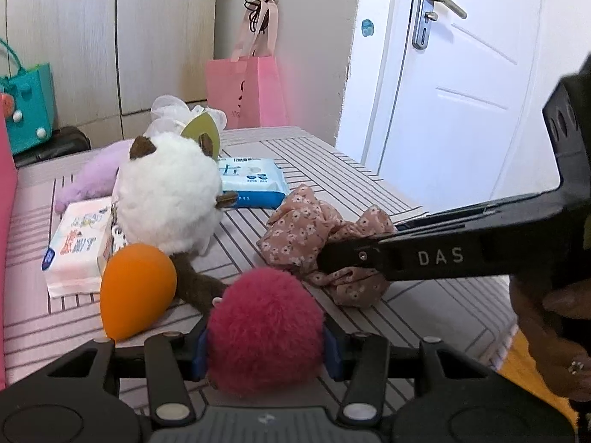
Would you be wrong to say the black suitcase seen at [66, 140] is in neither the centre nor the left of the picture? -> Yes.
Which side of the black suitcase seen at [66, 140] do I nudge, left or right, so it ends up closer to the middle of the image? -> Left.
